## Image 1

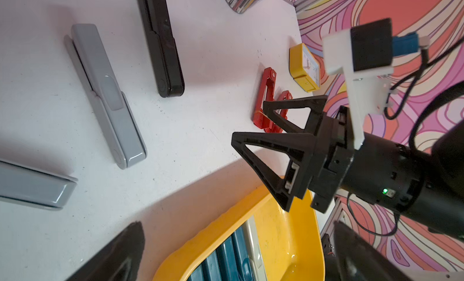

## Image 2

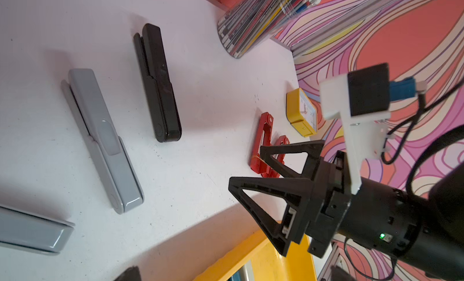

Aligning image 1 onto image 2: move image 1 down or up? Down.
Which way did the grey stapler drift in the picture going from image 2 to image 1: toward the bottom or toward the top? Toward the top.
